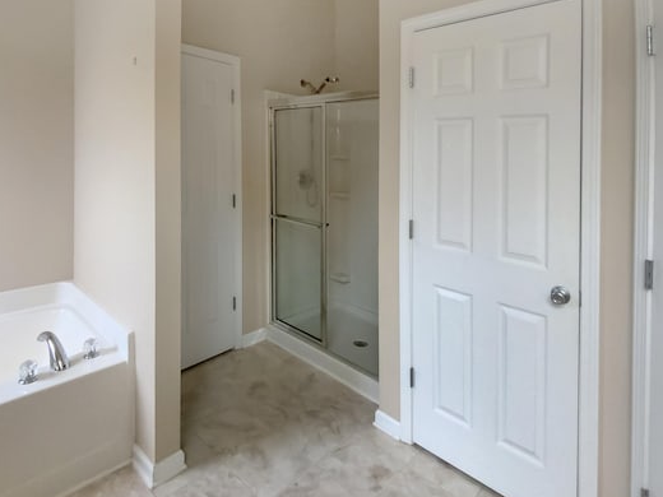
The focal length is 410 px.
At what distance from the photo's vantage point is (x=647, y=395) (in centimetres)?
133

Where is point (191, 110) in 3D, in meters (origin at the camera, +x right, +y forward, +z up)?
(-0.92, 2.69, 0.91)

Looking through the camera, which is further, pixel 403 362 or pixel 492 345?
pixel 403 362

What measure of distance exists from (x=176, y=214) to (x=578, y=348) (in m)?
1.65

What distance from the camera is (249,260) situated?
3186mm

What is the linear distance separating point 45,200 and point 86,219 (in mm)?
318

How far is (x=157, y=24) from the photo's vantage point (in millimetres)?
1620

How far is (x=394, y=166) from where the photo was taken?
1.99 meters

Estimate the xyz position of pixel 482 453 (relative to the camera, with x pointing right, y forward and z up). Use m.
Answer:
(0.65, 1.83, -0.89)

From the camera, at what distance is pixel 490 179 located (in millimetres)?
1661

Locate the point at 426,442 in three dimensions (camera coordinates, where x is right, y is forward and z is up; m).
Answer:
(0.46, 2.03, -0.94)

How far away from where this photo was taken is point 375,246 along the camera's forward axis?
2965 millimetres

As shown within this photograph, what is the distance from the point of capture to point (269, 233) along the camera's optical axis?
3.27 m

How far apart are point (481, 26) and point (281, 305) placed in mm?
2369

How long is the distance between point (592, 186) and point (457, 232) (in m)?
0.53

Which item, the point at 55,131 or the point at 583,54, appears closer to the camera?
the point at 583,54

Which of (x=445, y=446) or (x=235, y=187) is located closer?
(x=445, y=446)

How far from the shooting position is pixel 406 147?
1.91 meters

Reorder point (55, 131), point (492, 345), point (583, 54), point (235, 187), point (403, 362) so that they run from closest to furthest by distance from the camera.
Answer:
1. point (583, 54)
2. point (492, 345)
3. point (403, 362)
4. point (55, 131)
5. point (235, 187)

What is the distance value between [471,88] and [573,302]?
91cm

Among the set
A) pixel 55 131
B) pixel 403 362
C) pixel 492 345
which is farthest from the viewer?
pixel 55 131

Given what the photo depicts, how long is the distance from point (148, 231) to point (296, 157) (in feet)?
5.32

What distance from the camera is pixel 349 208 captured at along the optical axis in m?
3.14
